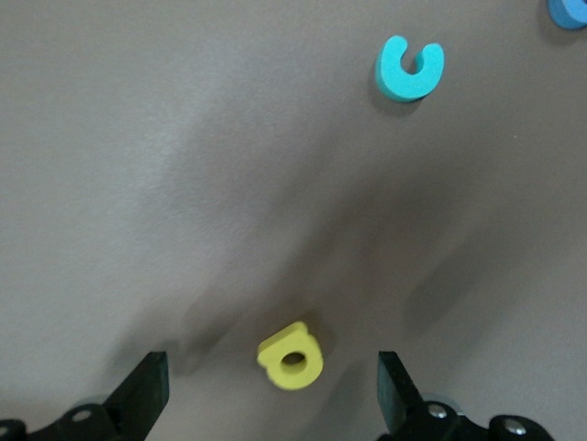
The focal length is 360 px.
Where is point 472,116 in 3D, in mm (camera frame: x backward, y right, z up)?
(-147, 73, 45)

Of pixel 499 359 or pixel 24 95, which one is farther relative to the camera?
pixel 499 359

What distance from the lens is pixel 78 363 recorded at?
15.3cm

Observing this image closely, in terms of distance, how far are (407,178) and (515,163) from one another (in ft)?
0.15

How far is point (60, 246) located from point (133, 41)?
87 millimetres

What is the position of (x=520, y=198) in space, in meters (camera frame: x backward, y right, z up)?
(-0.153, 0.097, 0.011)

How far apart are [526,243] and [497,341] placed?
0.154ft

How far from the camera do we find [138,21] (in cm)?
13.3

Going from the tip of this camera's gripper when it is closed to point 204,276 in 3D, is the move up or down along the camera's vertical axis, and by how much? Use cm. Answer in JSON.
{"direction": "up", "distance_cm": 4.0}

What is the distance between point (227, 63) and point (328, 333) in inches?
4.74

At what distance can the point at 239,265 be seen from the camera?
150 millimetres

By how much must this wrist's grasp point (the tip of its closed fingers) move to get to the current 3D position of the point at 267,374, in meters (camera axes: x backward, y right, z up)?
(0.005, -0.003, -0.005)

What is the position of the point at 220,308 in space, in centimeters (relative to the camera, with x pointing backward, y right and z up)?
(-15.3, -3.3, -3.6)

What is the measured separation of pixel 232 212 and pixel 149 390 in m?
0.07

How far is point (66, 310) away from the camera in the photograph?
14.9cm

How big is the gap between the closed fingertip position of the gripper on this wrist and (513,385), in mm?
115

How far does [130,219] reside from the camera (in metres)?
0.14

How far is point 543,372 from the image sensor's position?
16.8 cm

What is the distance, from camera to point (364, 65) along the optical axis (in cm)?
14.1

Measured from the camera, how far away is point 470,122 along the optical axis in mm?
147

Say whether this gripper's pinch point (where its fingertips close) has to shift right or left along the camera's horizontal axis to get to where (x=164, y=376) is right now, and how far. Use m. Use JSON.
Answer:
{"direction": "left", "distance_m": 0.044}

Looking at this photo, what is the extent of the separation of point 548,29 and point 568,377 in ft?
0.51

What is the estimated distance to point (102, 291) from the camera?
0.15 meters
